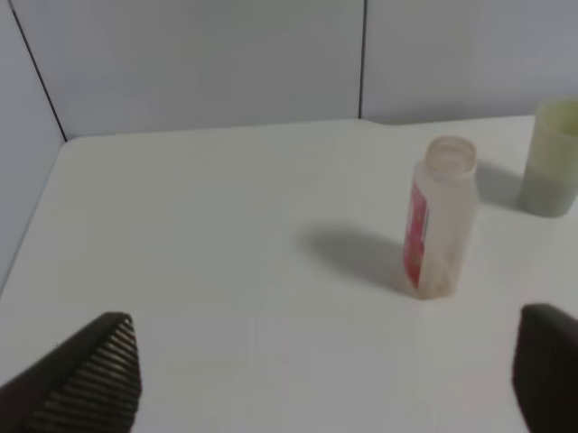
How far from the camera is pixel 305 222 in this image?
1.966ft

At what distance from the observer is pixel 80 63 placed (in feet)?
2.143

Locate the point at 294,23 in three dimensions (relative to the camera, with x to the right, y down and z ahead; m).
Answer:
(0.008, -0.218, 0.633)

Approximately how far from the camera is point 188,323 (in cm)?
50.0

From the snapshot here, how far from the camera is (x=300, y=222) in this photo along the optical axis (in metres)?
0.600

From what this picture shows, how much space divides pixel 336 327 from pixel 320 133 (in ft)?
1.043

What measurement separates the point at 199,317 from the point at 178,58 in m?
0.322

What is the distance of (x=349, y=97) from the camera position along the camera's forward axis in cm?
70.3

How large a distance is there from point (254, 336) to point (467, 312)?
0.191 meters

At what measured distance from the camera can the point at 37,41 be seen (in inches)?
24.86

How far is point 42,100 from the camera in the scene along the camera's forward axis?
663mm

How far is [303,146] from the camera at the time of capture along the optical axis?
70.7 centimetres

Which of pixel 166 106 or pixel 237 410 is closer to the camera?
pixel 237 410

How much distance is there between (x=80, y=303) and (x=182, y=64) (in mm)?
305

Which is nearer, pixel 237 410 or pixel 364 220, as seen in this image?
pixel 237 410

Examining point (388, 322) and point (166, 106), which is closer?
point (388, 322)

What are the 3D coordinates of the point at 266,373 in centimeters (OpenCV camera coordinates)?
(-1.8, 13.3, 45.7)
